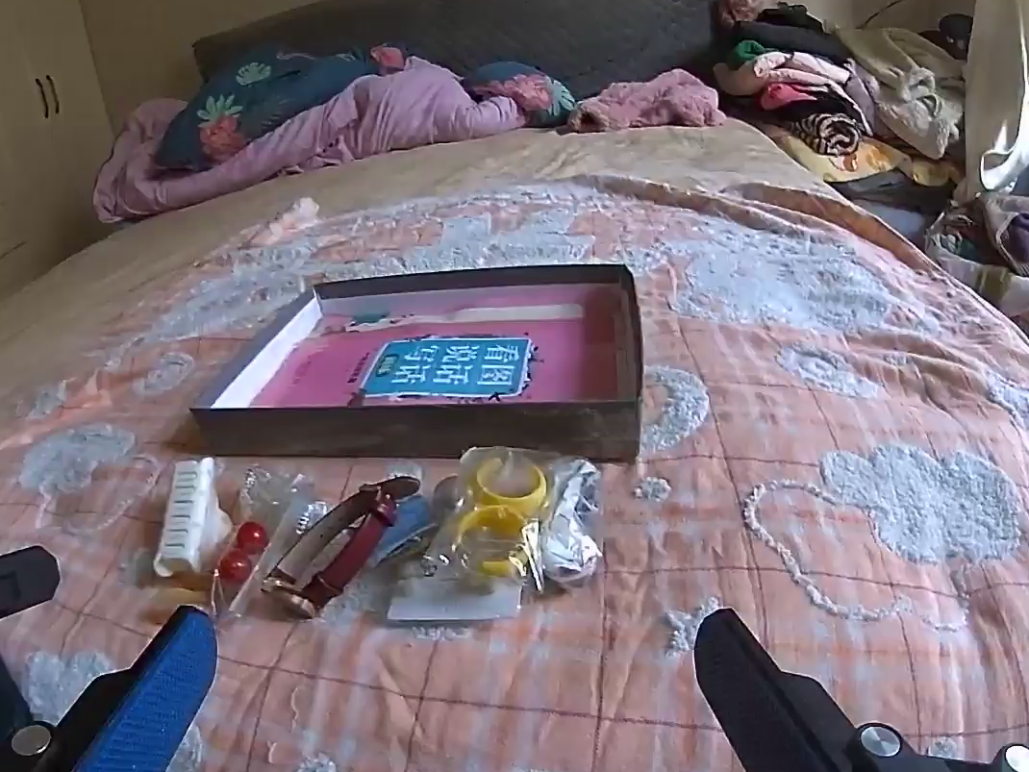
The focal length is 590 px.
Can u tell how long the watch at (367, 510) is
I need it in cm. That's around 9.2 cm.
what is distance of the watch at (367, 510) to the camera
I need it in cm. That's 28.8 cm.
